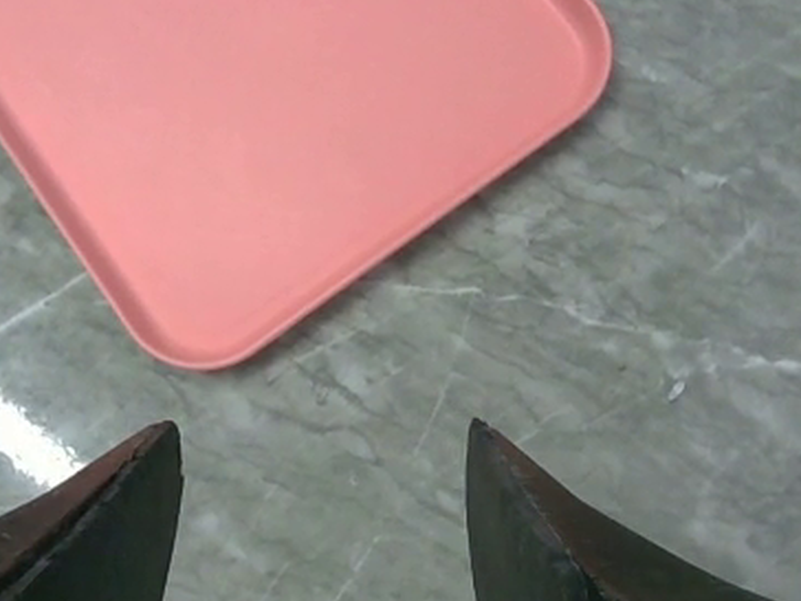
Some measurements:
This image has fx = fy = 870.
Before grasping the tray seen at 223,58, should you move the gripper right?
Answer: No.
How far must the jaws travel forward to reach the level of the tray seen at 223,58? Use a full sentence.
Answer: Counting only the direction the gripper points, the tray seen at 223,58 is ahead of the jaw tips by 9.1 inches.
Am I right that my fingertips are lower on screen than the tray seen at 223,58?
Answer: Yes.
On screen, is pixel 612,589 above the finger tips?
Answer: No.
